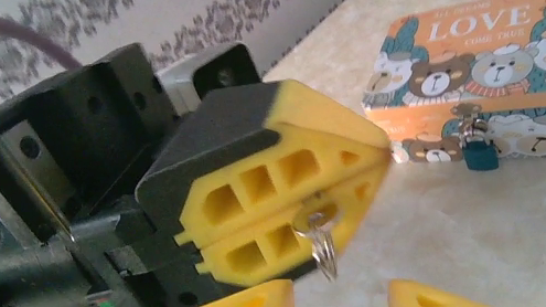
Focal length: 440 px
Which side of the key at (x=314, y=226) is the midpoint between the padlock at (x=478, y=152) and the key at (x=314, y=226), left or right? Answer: right
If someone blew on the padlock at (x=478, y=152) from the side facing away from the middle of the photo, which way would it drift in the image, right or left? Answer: left
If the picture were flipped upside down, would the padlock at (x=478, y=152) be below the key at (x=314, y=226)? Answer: yes
